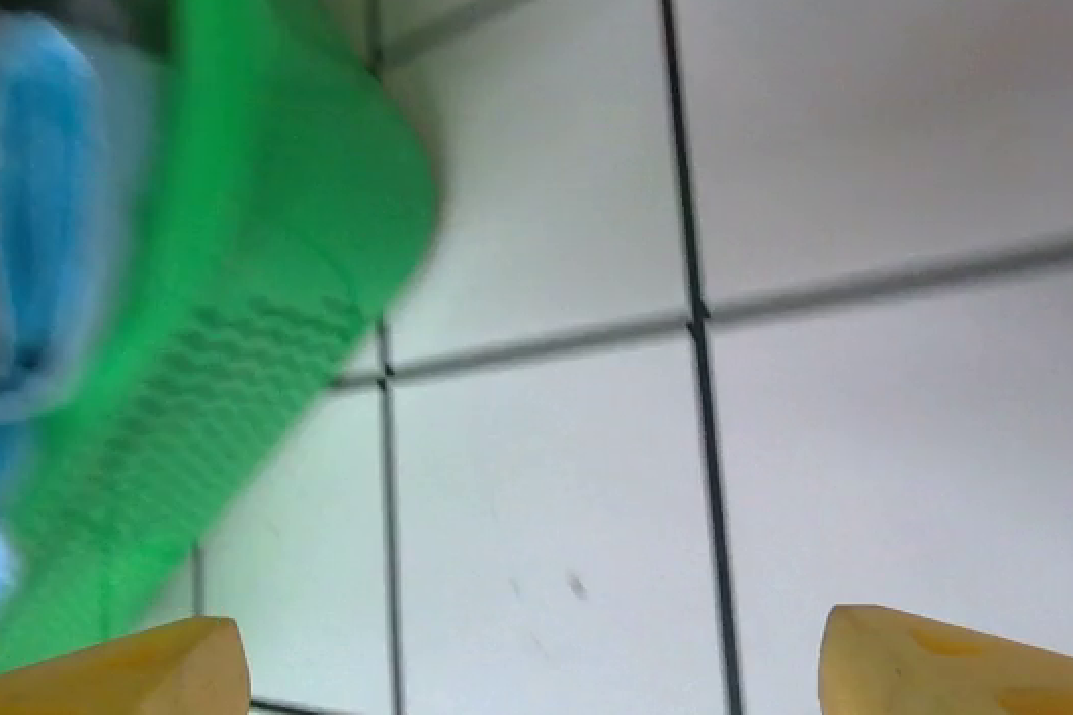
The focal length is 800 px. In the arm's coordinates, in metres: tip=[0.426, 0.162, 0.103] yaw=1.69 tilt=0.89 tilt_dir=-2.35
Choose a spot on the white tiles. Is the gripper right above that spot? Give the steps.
White tiles: at (918, 148)
Going straight down, the gripper lands at: (790, 591)
Offset right in the image: about 0.033 m
Offset up in the image: about 0.084 m
Image right, in the arm's axes = (cos(yaw), sin(yaw)) = (cos(1.69), sin(1.69)) = (-0.119, 0.993)
Image up, in the arm's axes = (-sin(yaw), cos(yaw)) = (-0.993, -0.119)
Move = offset right * image right + offset up * image up = 0.033 * (-0.119, 0.993) + 0.084 * (-0.993, -0.119) = (-0.087, 0.023) m
Target = tip + move = (0.426, 0.162) + (-0.087, 0.023) = (0.339, 0.185) m
Length of the move = sqrt((-0.087)^2 + 0.023^2) = 0.090 m
Lined up (within 0.02 m)? 0.090 >= 0.02, so no
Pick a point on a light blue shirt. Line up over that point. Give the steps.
Light blue shirt: at (17, 130)
Going straight down, the gripper lands at: (790, 591)
Offset right in the image: about -0.079 m
Offset up in the image: about 0.079 m
Image right, in the arm's axes = (cos(yaw), sin(yaw)) = (cos(1.69), sin(1.69)) = (-0.119, 0.993)
Image up, in the arm's axes = (-sin(yaw), cos(yaw)) = (-0.993, -0.119)
Move = offset right * image right + offset up * image up = -0.079 * (-0.119, 0.993) + 0.079 * (-0.993, -0.119) = (-0.069, -0.088) m
Target = tip + move = (0.426, 0.162) + (-0.069, -0.088) = (0.357, 0.074) m
Length of the move = sqrt((-0.069)^2 + (-0.088)^2) = 0.112 m
Lined up already (within 0.02 m)? 0.112 >= 0.02, so no
